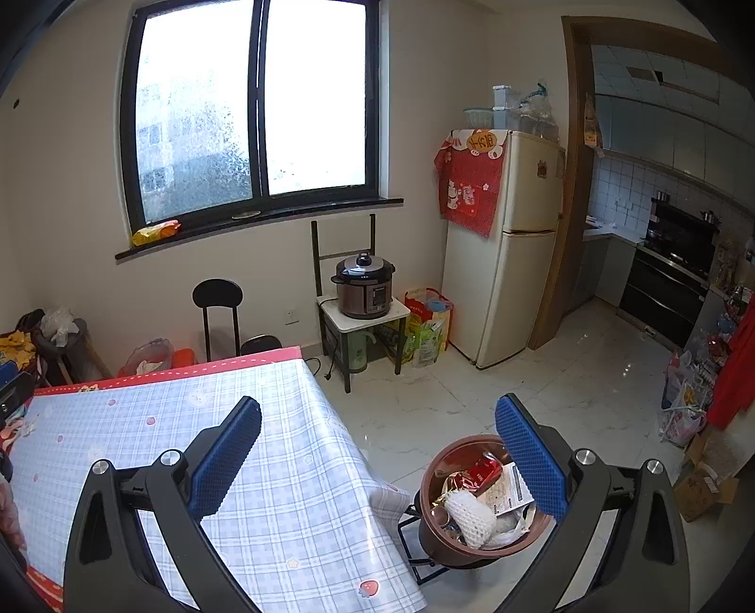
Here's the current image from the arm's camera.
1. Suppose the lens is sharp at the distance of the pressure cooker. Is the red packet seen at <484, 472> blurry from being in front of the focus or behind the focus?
in front of the focus
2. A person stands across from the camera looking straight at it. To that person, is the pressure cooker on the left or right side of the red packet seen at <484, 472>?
right
